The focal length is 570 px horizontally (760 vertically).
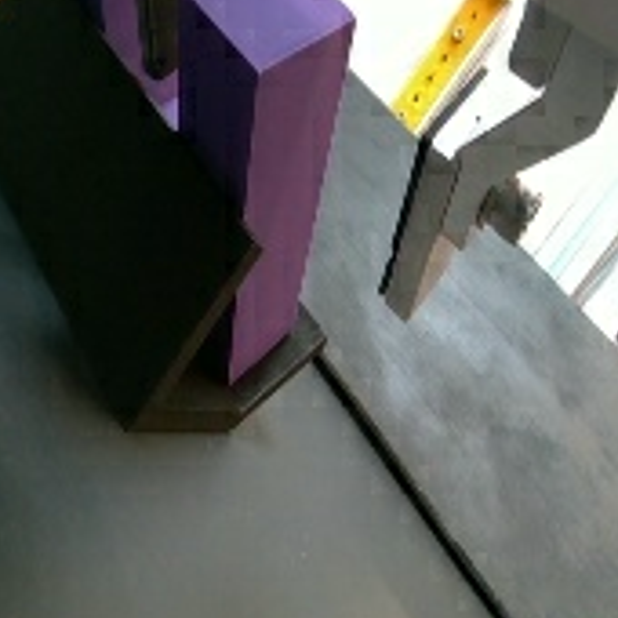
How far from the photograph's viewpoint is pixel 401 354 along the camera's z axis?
388 mm

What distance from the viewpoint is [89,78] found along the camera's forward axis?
15.7 cm

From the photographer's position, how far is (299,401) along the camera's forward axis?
0.952ft

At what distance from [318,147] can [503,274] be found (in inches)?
13.01

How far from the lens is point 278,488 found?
0.197 meters

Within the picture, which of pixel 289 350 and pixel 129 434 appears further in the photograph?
pixel 289 350

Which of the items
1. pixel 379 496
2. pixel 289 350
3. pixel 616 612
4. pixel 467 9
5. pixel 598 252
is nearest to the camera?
pixel 289 350

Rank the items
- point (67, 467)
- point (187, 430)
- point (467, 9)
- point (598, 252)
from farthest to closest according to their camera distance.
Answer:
point (467, 9), point (598, 252), point (187, 430), point (67, 467)

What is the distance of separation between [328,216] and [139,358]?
0.302 meters

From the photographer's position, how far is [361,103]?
0.508 m

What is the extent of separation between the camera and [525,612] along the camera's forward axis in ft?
1.072

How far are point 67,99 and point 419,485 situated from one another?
0.858 ft

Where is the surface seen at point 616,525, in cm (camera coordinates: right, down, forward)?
(18.2, 9.6, 36.7)

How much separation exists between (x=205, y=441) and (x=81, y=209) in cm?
6.4

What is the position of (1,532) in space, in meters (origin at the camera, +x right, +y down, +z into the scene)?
(-0.050, 0.028, 0.090)

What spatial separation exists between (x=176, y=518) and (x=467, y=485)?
0.838 feet

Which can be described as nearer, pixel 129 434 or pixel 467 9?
pixel 129 434

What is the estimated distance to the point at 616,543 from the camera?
0.361 meters

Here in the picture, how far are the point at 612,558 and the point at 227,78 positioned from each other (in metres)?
0.335

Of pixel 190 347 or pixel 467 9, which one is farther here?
pixel 467 9

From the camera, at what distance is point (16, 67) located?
0.553 ft

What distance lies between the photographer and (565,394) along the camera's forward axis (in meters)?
0.406

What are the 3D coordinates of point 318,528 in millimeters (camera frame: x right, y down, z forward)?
(3, 57, 203)
